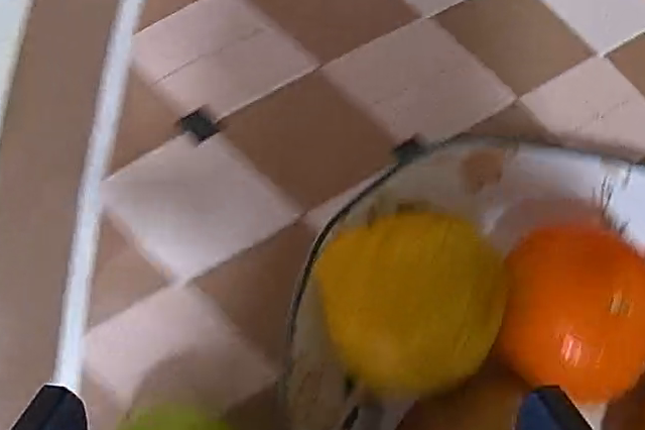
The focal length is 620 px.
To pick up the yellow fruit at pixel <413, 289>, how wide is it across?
That'd be about 0.053 metres.
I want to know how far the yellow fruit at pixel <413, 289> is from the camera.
0.166 metres, roughly.
